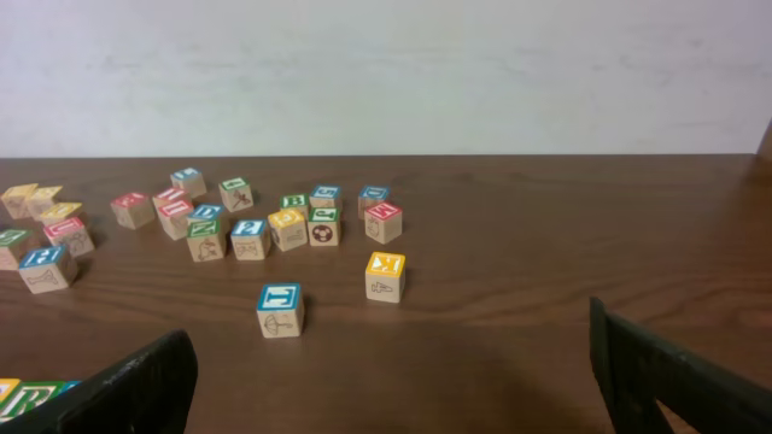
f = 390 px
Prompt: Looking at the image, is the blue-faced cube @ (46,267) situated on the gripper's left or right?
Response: left

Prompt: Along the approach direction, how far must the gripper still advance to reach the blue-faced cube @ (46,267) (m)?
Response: 0.22 meters

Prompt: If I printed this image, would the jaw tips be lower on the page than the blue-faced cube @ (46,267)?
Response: yes

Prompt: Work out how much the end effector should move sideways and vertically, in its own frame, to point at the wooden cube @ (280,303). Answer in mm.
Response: left 79 millimeters and down 115 millimeters

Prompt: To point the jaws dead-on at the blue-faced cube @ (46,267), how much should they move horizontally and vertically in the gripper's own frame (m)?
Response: left 0.30 meters and down 0.11 meters

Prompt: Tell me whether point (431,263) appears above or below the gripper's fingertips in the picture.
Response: above

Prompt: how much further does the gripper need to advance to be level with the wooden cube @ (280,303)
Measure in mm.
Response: 173 millimeters

